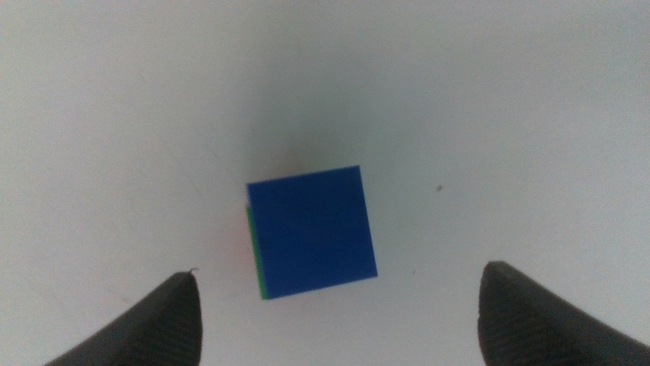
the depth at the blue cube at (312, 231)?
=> 7.1 in
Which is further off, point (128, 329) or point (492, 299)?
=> point (492, 299)
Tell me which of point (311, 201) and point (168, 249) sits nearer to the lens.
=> point (311, 201)
